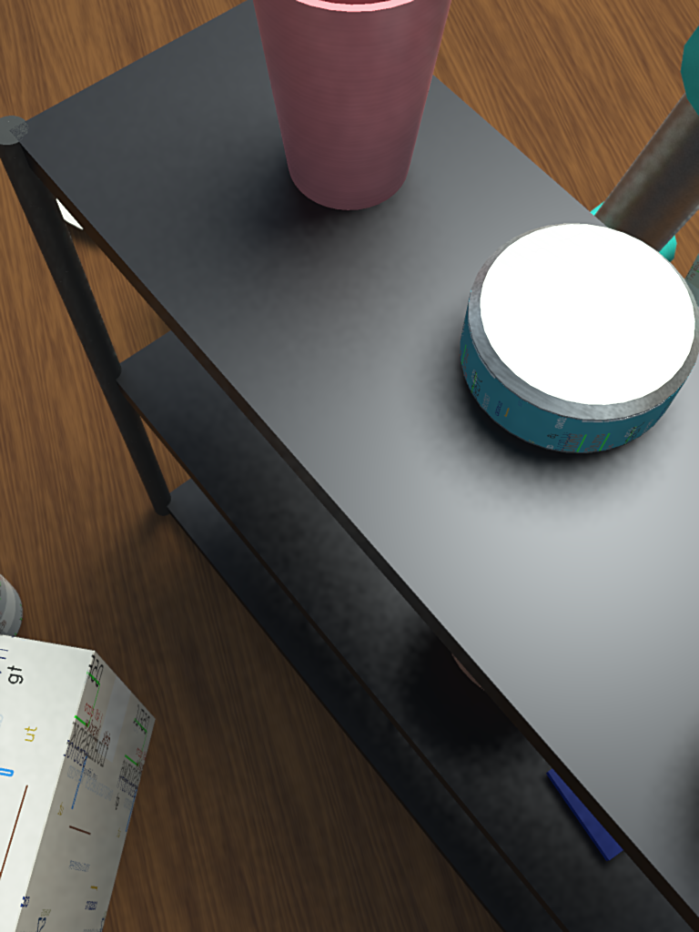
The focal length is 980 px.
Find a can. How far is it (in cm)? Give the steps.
Pixel: (578, 337)
Edge pixels: (556, 450), (605, 226)
Apparent size = √((605 - 556)² + (450 - 226)²) = 229 px
Physical size ≈ 8.7 cm
Depth = focal length × physical size / apparent size = 980 × 8.7 / 229 = 37.2 cm
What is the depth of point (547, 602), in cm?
34.3
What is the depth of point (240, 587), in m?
0.778
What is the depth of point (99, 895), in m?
0.663
